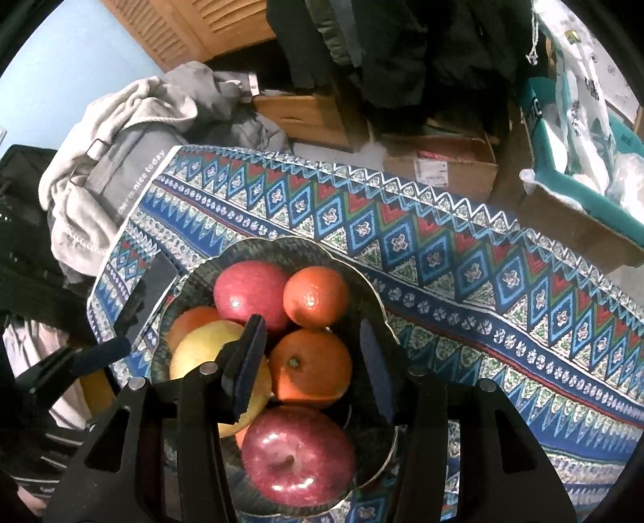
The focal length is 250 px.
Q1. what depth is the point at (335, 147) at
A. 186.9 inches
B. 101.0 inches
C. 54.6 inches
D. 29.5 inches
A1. D

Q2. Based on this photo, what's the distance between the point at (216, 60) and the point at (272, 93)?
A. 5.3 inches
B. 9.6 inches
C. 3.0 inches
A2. B

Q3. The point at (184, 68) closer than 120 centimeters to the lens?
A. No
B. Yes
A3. B

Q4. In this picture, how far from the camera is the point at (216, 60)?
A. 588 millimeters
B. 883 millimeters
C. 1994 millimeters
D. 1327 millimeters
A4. A

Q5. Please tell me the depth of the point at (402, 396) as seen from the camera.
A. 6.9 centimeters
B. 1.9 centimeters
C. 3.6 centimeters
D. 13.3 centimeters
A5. A

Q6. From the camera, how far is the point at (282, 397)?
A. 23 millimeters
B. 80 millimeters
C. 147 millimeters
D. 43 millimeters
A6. C

